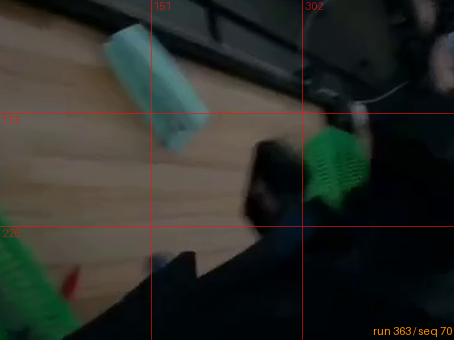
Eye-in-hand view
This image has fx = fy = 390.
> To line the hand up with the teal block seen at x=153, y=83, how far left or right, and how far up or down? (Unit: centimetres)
Move 7 cm left and 4 cm up.
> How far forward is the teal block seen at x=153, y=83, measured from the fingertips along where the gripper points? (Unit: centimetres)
29 cm in the pointing direction.
